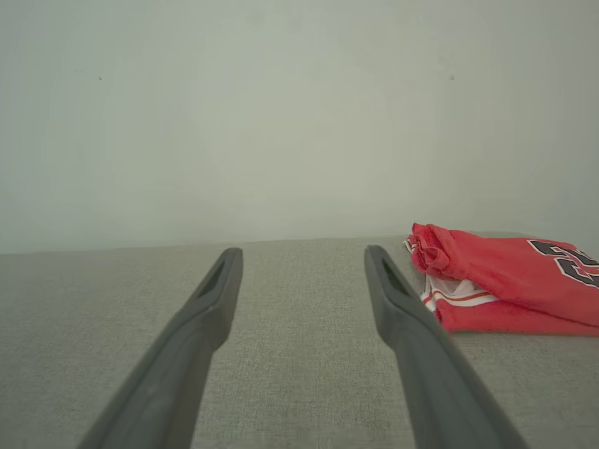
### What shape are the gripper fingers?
Long with rounded tips

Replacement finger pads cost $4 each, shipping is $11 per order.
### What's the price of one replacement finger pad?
One replacement finger pad costs $4.

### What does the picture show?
A gripper's view of a grey textured surface with a red garment lying on the right side, against a plain pale wall.

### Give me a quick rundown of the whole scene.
Two dark gripper fingers reach over a grey, fabric-like surface with a plain pale wall behind it. A folded red garment with white stripes and dark, white-edged markings lies on the right. The rest of the surface looks clear.

### How far is the jersey seen at (526, 281) from where the picture was taken?
around 264 mm

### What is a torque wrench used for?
It tightens a bolt or nut to a specific torque.

